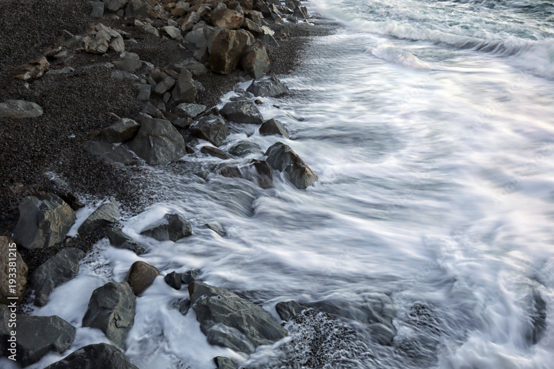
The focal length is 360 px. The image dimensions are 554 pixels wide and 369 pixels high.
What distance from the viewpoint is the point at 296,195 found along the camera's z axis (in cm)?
358

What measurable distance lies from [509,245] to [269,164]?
2281 millimetres

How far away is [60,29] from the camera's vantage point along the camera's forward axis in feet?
18.2

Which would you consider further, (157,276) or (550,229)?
(550,229)

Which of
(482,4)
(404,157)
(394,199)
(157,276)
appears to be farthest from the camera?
(482,4)

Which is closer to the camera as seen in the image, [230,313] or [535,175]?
[230,313]

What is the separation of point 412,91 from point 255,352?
5234 millimetres

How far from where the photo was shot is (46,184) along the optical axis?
307 cm

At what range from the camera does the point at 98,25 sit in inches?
222

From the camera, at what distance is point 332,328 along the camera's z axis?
2297 millimetres

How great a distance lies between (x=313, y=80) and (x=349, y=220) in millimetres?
3518

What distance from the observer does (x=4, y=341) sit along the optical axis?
1980 millimetres

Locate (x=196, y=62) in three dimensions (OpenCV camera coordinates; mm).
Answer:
(-1215, -1836, 5488)

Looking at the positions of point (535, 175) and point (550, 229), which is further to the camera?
point (535, 175)

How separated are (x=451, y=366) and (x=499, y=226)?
157 centimetres

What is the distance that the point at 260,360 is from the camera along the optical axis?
2102mm

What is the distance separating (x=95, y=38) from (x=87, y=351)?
4.84 metres

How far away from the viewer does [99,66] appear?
4.86 meters

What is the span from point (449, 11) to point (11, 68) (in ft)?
33.1

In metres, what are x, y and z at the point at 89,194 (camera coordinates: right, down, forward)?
(-1.61, 0.09, 3.13)

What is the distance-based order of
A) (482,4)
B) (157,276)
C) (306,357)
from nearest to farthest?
(306,357)
(157,276)
(482,4)

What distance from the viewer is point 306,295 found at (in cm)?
255

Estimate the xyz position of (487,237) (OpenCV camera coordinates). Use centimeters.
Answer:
(176, 45, 306)
